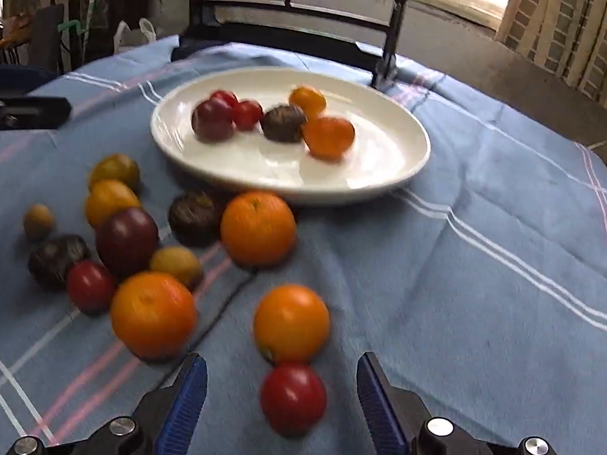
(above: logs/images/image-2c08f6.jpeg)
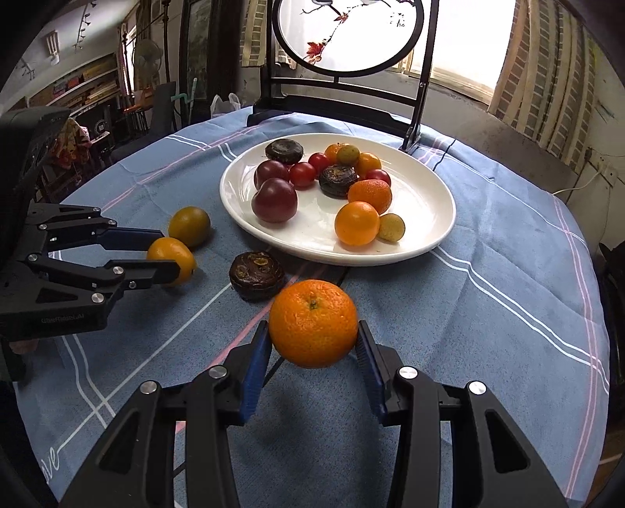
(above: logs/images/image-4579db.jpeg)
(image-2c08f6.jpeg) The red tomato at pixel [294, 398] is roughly three centimetres across.
